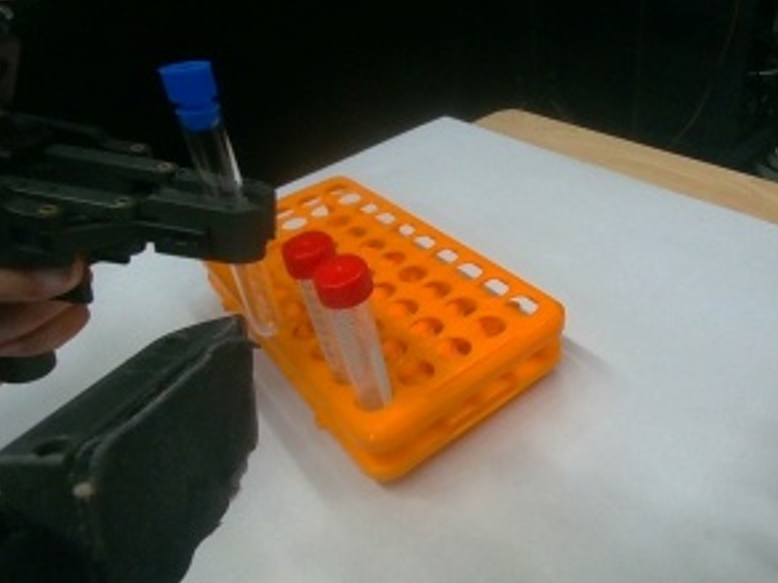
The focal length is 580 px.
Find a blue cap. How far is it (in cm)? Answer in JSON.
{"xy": [187, 75], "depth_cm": 19.7}
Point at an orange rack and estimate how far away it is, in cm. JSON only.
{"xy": [470, 326], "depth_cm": 29.2}
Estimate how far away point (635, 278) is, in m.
0.39
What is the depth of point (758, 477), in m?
0.26
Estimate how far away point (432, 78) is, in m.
1.42
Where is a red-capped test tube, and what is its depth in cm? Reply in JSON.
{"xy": [342, 278], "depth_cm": 20.8}
